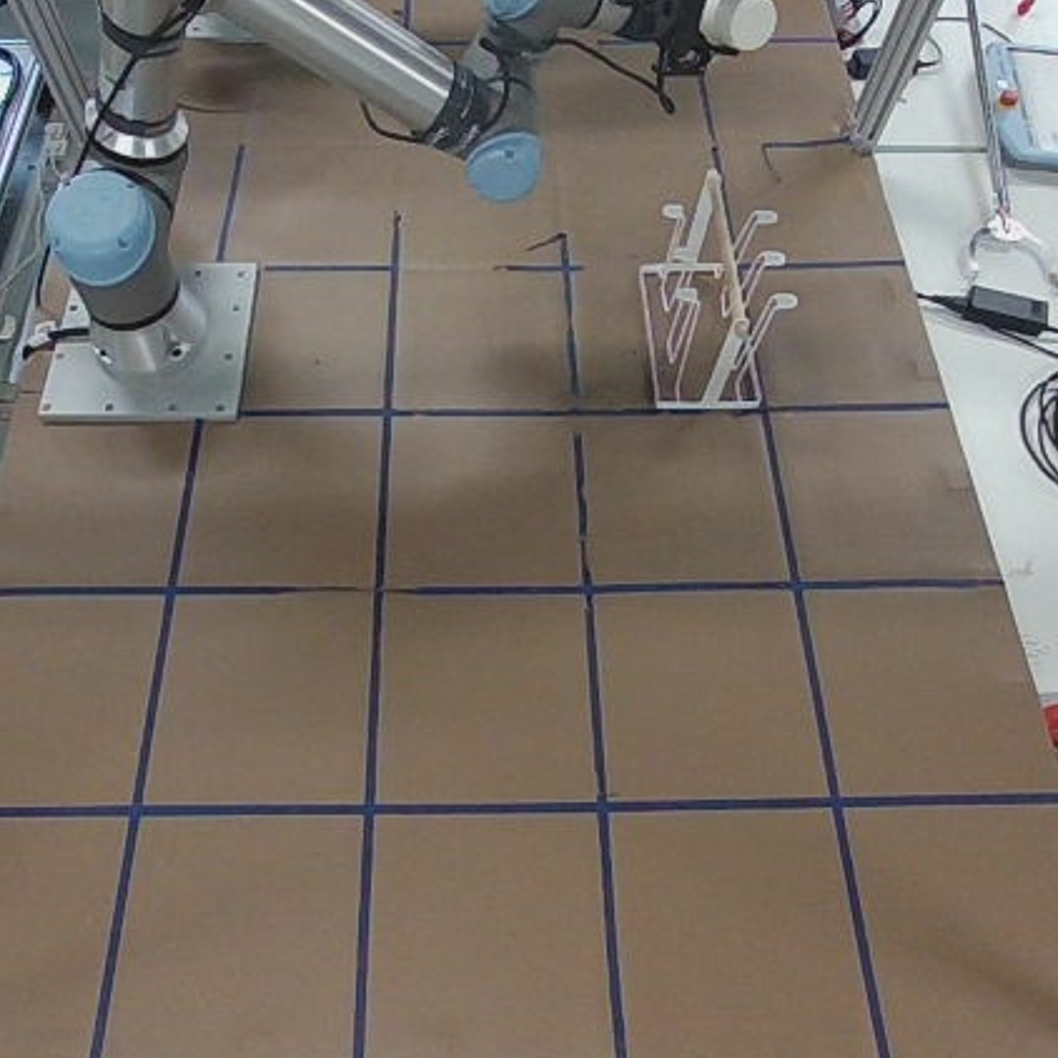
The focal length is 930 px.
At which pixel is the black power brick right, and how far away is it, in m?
(981, 299), 1.336 m
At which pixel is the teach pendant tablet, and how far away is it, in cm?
(1056, 109), 152.1 cm
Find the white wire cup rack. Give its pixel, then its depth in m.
(698, 314), 1.081 m
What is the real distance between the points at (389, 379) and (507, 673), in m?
0.415
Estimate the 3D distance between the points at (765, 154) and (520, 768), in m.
0.980
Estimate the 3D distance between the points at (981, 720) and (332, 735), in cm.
68.8
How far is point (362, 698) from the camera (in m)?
1.002
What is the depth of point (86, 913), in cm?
90.1
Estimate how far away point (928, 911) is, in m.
0.892
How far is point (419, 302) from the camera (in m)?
1.267
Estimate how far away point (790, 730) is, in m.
0.979
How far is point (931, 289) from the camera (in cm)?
136.2
